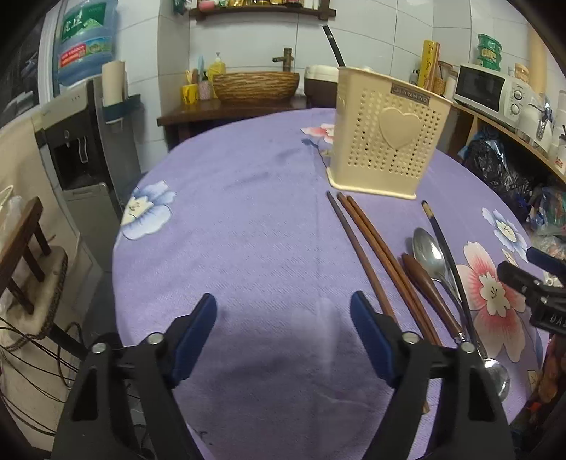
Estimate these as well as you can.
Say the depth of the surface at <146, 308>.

136 mm.

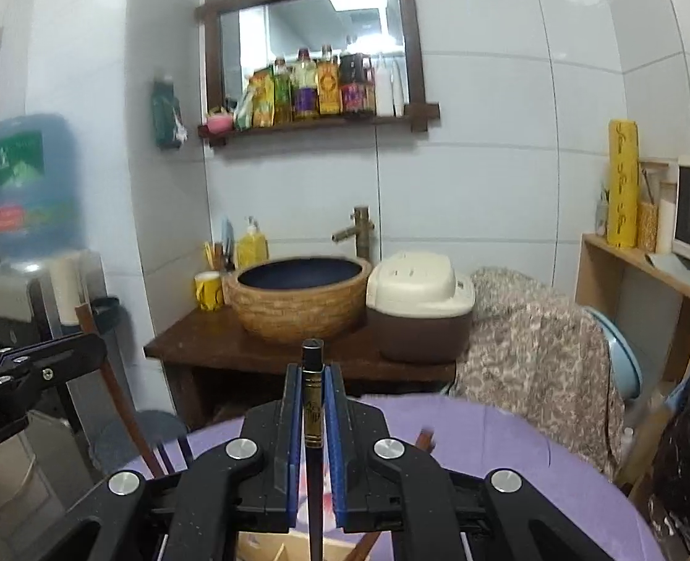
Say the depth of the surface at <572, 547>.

48 mm.

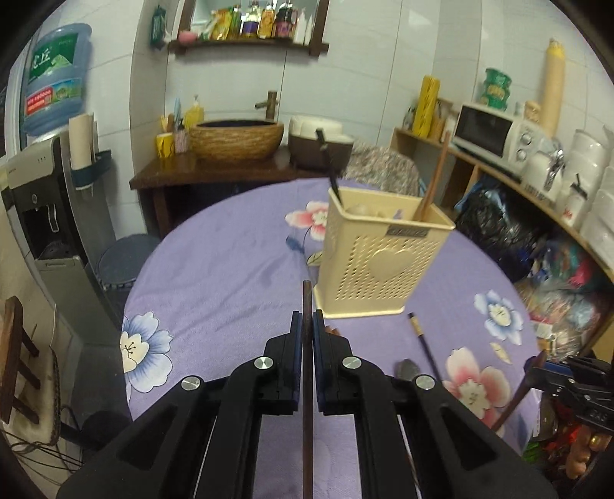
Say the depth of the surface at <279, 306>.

310 mm.

